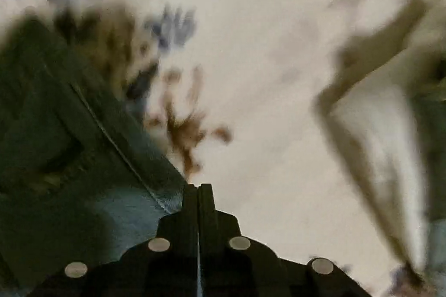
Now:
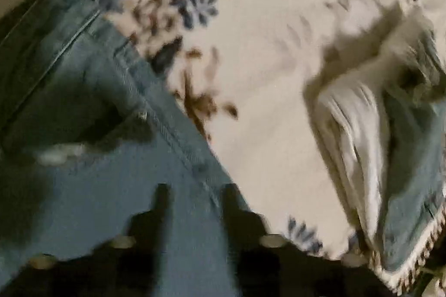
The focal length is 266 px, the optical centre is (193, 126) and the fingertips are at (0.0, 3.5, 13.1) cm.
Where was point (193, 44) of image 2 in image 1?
[170, 67]
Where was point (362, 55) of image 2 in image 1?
[384, 55]
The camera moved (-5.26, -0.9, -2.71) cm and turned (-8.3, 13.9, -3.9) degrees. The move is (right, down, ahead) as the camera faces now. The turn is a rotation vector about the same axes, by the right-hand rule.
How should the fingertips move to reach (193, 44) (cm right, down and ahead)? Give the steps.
Match in image 1: (170, 67)
Lens distortion: small
Corrected for the turn = (170, 67) rotated by (8.3, -13.9, 3.9) degrees = (105, 17)
Shift in x = 105 − 193 = -88 px
Pixels from centre = 105 − 193 = -88 px
Depth = (focal length × move right − pixels from centre × move ahead) ÷ shift = (266 × (-5.26) − (-88) × (-2.71)) ÷ (-88) = (-1399.16 − 238.48) ÷ (-88) = -1637.64 ÷ (-88) = 18.6 cm
Right of the camera ≈ -0.1 cm
Down from the camera ≈ -5.9 cm
Offset = (right, down, depth) − fingertips = (-0.1, -5.9, 18.6) − (0.0, 3.5, 13.1) = (-0.1, -9.4, 5.5) cm
Between the fingers? no
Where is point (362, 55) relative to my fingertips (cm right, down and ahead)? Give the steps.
Match in image 1: (384, 55)
Lens distortion: too large to triangulate
Depth ≈ 25.8 cm
Right of the camera ≈ 19.8 cm
Down from the camera ≈ -8.3 cm
Offset = (right, down, depth) − fingertips = (19.8, -8.3, 25.8) − (0.0, 3.5, 13.1) = (19.8, -11.8, 12.7) cm
Between the fingers? no
